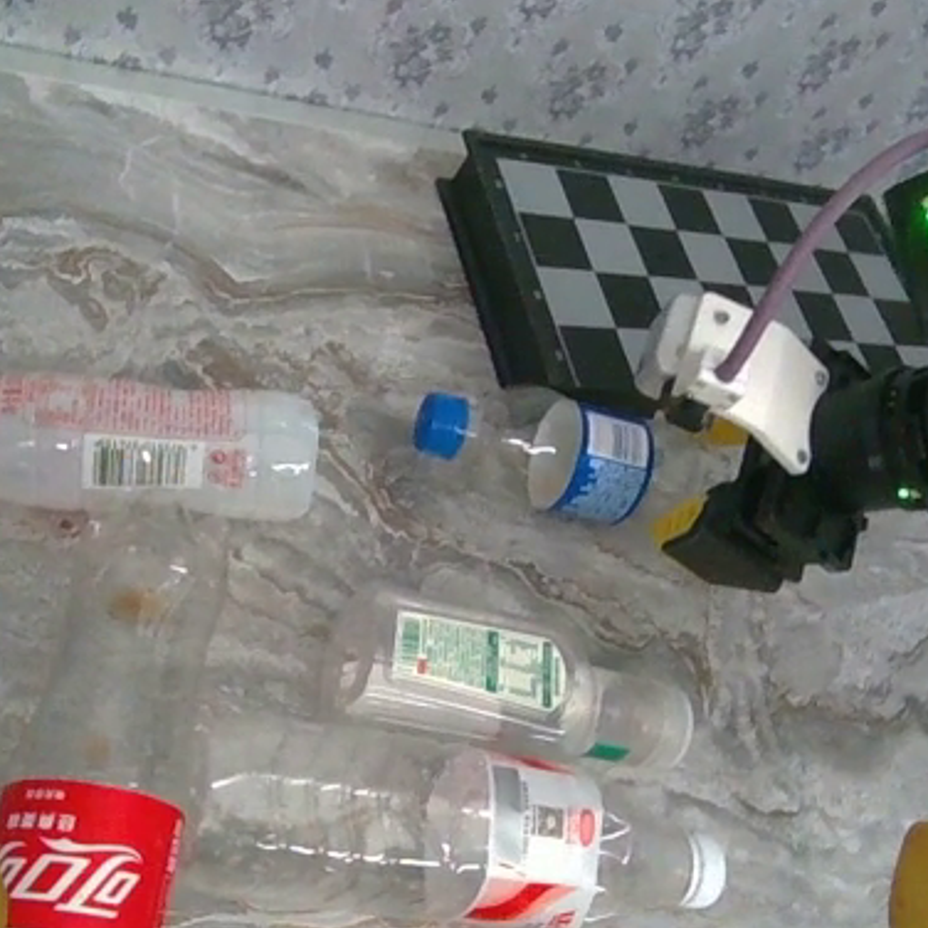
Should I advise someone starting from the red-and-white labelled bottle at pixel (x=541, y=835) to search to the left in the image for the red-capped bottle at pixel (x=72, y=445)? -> yes
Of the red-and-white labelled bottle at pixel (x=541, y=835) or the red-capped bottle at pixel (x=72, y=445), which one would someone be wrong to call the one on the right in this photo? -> the red-capped bottle
